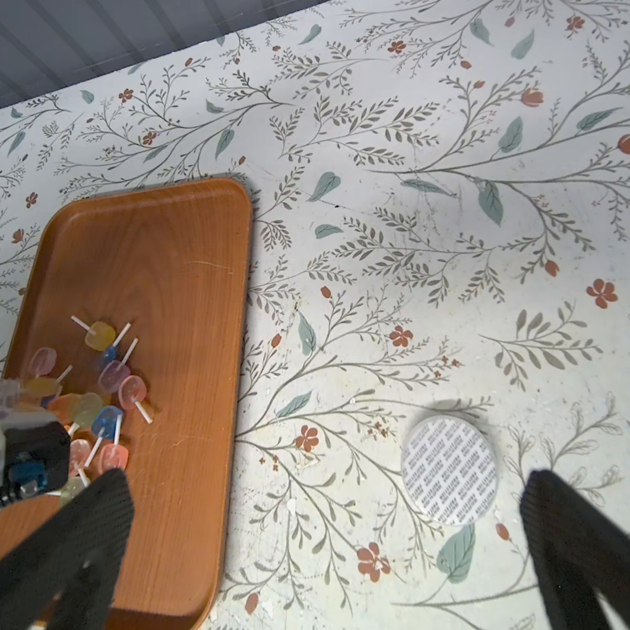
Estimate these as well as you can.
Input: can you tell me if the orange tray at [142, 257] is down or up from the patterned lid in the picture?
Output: up
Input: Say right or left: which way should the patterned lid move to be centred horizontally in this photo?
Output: left
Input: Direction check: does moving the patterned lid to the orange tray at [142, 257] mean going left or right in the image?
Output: left
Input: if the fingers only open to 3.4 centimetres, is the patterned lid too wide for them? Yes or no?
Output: Yes.
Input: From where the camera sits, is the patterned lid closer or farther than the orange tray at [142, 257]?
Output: closer
